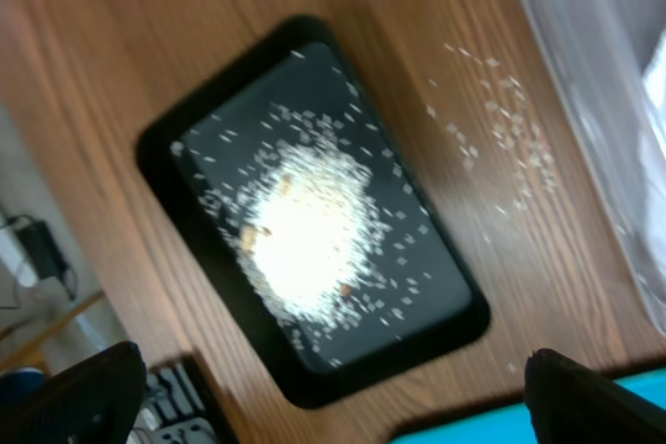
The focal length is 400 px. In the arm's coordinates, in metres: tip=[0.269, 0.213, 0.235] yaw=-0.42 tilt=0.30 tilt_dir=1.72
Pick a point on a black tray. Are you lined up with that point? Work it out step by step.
Black tray: at (292, 73)
Spot straight below the gripper: (385, 207)
Offset right in the picture ≈ -0.076 m
Offset up in the picture ≈ 0.105 m
Picture right, in the arm's axes = (cos(yaw), sin(yaw)) = (cos(-0.42), sin(-0.42)) = (0.913, -0.408)
Picture up, in the arm's axes = (-sin(yaw), cos(yaw)) = (0.408, 0.913)
Move = offset right · picture right + offset up · picture up = -0.076 · (0.913, -0.408) + 0.105 · (0.408, 0.913) = (-0.027, 0.127) m
Target = tip + move = (0.269, 0.213) + (-0.027, 0.127) = (0.242, 0.340) m
Distance to move = √((-0.027)² + 0.127²) = 0.130 m
Lined up (within 0.02 m)? 0.130 ≥ 0.02, so no
